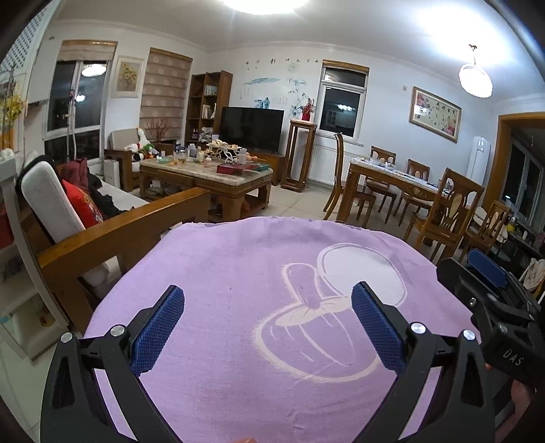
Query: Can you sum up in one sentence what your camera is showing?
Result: My gripper is over a pale purple surface with white curved markings, in a bright room with wooden furniture, a TV and a dining area.
Query: How much distance separates the camera from pixel (379, 68)? Measure in centimeters. A rough figure will do. Spell it out.
Result: Two hundred thirty-nine centimetres.
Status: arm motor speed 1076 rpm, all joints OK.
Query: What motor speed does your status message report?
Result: The reported arm motor speed is 1076 rpm.
Query: Figure out whether pixel (257, 75) or pixel (134, 150) is nearer the camera.
Result: Pixel (134, 150).
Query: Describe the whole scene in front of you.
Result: A pale purple surface with white outlines fills the foreground, with black gripper parts with blue pads at the lower edge of the view. Behind it is a living area with a cluttered wooden table, a black TV and a bookshelf, and to the right a wooden table with several chairs. The walls are pale, with framed pictures and windows with blinds, and a round white lamp hangs from the ceiling.
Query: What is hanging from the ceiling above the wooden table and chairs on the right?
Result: A round white lamp.
Query: Taking 18 centimetres as the threshold, is pixel (301, 252) beyond it from the camera? Answer yes or no.
Result: Yes.
Query: the purple cloth at (238, 259) vs the cluttered coffee table at (208, 170), which is further away
Result: The cluttered coffee table.
